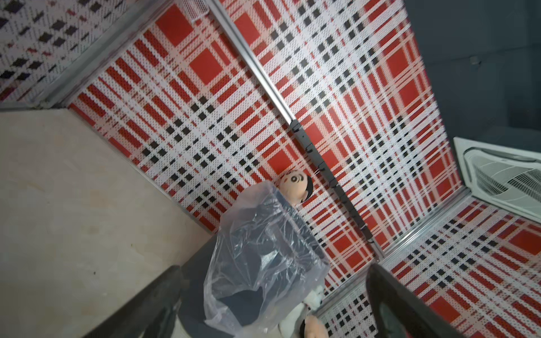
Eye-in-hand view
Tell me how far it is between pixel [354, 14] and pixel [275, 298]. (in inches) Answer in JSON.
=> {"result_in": 28.8}
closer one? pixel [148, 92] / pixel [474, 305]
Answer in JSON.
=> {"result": "pixel [148, 92]"}
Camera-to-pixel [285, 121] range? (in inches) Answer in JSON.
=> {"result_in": 24.2}
